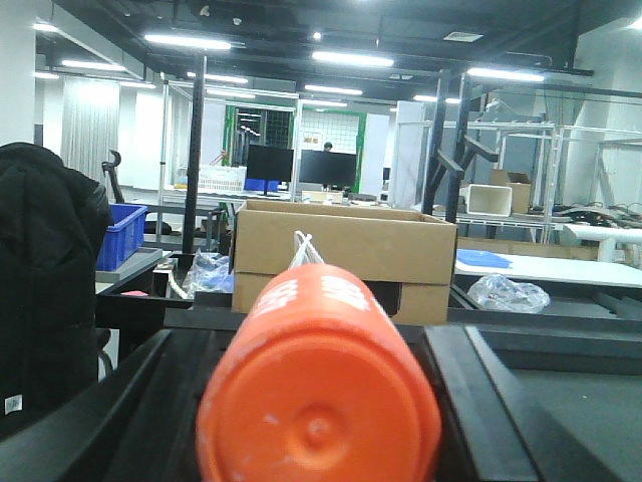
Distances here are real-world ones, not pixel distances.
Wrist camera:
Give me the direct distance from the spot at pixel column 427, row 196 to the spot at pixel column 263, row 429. approximately 180.9 centimetres
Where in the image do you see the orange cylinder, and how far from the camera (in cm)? column 321, row 403, 8.0 centimetres
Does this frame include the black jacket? yes
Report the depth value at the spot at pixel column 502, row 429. approximately 7.4 centimetres
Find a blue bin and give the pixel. column 119, row 236
